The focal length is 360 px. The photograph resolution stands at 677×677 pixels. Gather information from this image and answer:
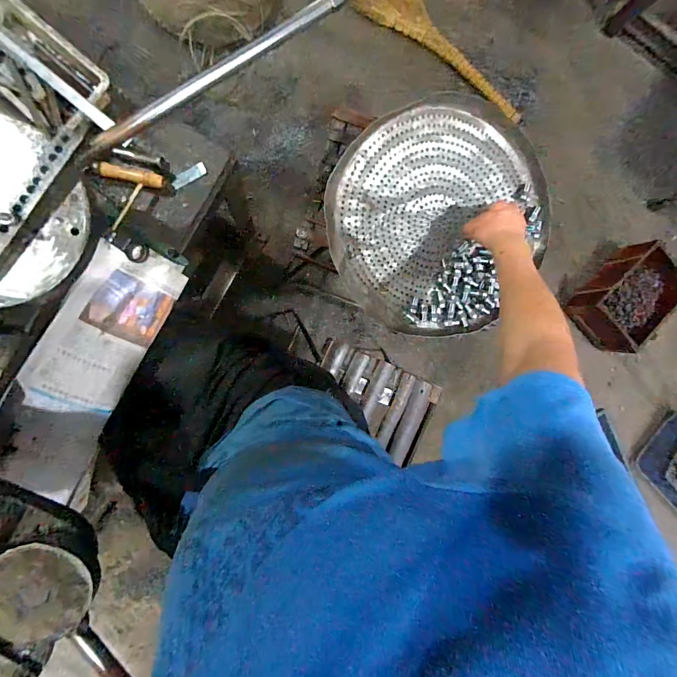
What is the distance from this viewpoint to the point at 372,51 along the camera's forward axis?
50.15 inches

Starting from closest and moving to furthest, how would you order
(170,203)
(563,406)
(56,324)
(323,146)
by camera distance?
1. (563,406)
2. (56,324)
3. (170,203)
4. (323,146)

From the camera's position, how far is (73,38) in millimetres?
1038

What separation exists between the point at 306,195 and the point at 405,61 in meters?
1.107

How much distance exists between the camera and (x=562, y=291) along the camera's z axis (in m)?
1.527

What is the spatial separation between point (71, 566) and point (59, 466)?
0.631 ft

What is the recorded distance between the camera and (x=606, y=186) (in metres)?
1.413

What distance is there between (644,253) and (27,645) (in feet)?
5.715

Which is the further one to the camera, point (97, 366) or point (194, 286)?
point (194, 286)

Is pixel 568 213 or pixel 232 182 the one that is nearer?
pixel 232 182

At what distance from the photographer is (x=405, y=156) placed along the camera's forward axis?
60.7 cm

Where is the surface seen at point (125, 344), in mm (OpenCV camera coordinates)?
(-299, 8, 504)

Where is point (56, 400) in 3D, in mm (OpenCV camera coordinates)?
(-374, 82, 476)

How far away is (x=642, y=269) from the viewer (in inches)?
50.21

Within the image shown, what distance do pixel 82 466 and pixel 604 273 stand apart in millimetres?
1653

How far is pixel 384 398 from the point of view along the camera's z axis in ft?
2.279

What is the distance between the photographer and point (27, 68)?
1.465 feet

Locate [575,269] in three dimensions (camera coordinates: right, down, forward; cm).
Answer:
(99.5, -28.8, 150.5)

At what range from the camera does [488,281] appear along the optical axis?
63.0cm

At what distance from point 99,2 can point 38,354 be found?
45.75 inches

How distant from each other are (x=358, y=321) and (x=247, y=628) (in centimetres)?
48.0

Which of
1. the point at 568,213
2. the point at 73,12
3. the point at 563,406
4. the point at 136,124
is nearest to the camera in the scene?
the point at 563,406

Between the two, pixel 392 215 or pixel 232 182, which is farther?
pixel 392 215
